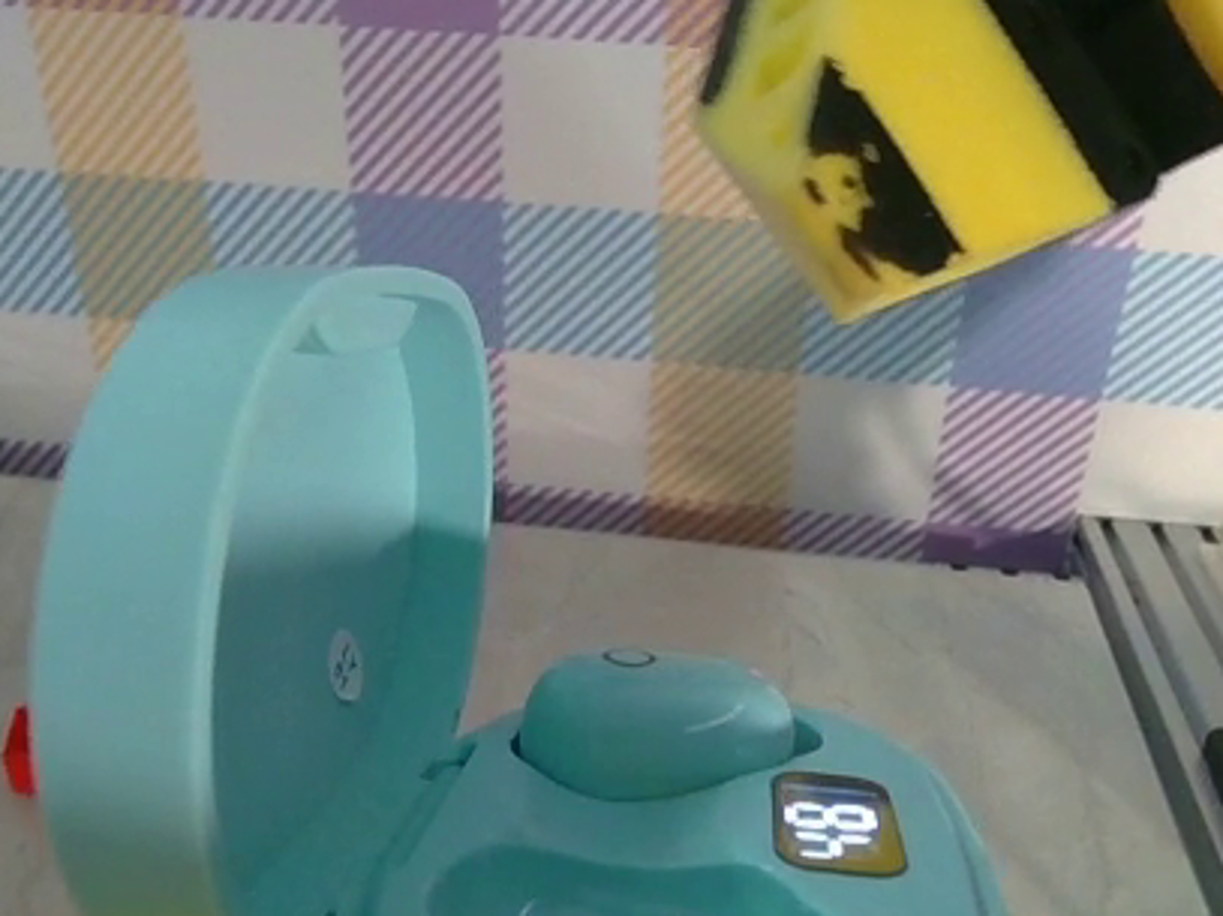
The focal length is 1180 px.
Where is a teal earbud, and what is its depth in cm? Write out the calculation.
Position in the image: (653, 722)
Endpoints: (521, 725), (791, 725)
Size in pixels = 791 − 521 = 270 px
True size ≈ 2.0 cm
Depth = focal length × true size / size in pixels = 1180 × 2.0 / 270 = 8.7 cm
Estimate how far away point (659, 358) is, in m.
0.700
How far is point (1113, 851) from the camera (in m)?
0.464
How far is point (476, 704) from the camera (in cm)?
52.4
